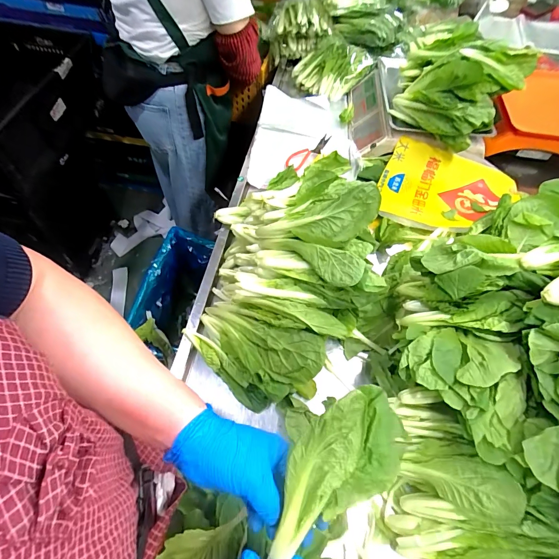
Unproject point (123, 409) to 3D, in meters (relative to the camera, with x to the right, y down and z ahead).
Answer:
(-0.141, 0.117, 0.312)

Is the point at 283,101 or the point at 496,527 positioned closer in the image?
the point at 496,527

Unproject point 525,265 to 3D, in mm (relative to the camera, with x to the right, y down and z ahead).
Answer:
(326, -19, 456)

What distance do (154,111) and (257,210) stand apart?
1.653 feet

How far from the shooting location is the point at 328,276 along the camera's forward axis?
1.597 feet

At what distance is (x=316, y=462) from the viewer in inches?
12.51

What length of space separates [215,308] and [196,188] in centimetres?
68.9

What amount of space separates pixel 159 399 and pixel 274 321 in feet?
0.80

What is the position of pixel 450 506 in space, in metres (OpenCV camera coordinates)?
(0.213, 0.283, 0.442)

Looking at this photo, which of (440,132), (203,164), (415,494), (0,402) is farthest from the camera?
(203,164)

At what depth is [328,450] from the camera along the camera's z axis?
1.053ft

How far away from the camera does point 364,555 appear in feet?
1.52

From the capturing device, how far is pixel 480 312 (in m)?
0.47

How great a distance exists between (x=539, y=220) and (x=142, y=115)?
3.172ft

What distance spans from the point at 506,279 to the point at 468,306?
0.06 meters

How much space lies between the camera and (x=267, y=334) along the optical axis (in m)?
0.53

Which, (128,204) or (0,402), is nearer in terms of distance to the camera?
(0,402)

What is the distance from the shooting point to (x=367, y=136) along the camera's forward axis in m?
0.84

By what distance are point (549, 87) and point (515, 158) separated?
196 mm

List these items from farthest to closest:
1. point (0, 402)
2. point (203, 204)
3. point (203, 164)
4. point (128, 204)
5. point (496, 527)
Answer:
point (128, 204)
point (203, 204)
point (203, 164)
point (496, 527)
point (0, 402)

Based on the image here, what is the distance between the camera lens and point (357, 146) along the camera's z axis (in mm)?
847

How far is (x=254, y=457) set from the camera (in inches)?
12.71

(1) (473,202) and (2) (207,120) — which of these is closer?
(1) (473,202)
